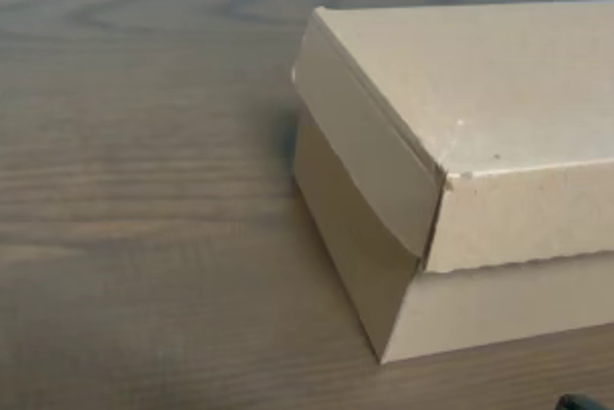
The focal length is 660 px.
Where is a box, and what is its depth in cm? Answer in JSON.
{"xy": [568, 164], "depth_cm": 21.9}
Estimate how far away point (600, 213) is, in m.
0.237
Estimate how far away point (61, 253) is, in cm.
31.8
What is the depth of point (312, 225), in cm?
34.5
